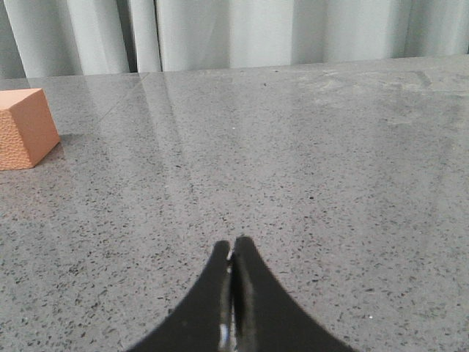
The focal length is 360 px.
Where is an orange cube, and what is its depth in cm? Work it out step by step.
Location: (25, 127)
Opposite edges: (30, 89), (30, 168)
Size in the image = 168 - 89 = 79 px
Physical size: about 7.9 cm
Distance from the camera = focal length * physical size / size in the image = 360 * 7.9 / 79 = 36.0 cm
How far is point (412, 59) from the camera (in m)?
0.607
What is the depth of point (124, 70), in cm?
66.2
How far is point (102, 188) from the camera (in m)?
0.307
